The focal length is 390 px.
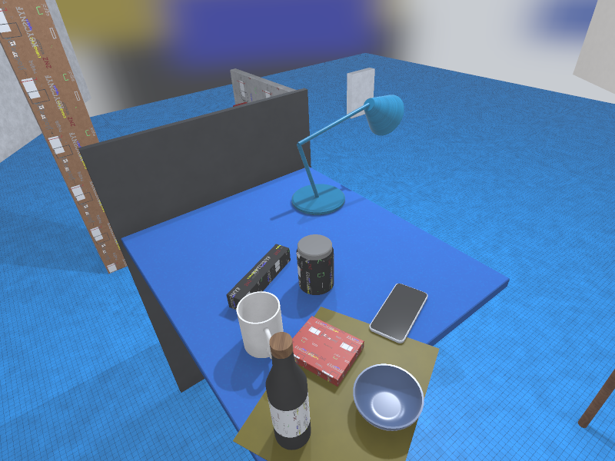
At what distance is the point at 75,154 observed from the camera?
179.4 cm

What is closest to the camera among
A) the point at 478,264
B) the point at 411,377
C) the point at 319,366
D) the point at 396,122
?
the point at 411,377

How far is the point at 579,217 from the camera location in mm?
2389

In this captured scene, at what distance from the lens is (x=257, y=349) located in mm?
746

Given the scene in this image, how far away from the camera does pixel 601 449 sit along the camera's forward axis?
4.313 ft

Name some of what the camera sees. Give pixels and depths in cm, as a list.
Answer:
- box (326, 349): 74.3 cm
- bottle (287, 395): 53.3 cm
- mug (257, 313): 79.8 cm

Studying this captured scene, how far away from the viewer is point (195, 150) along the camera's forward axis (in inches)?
44.33

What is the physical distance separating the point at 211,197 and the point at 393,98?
0.639m

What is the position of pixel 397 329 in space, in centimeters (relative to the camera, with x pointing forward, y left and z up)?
(79.1, -18.3, -20.1)

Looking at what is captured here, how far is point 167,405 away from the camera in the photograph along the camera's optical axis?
4.971 feet

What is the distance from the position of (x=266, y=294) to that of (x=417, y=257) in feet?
1.393

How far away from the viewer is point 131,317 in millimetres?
1893

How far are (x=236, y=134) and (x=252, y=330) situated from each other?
678mm

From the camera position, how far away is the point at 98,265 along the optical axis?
2229 mm

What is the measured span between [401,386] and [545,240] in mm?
1960

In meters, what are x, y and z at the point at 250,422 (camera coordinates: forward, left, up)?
(0.656, 0.096, -0.324)

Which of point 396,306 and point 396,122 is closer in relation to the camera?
point 396,306

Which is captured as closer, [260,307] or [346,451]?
[346,451]
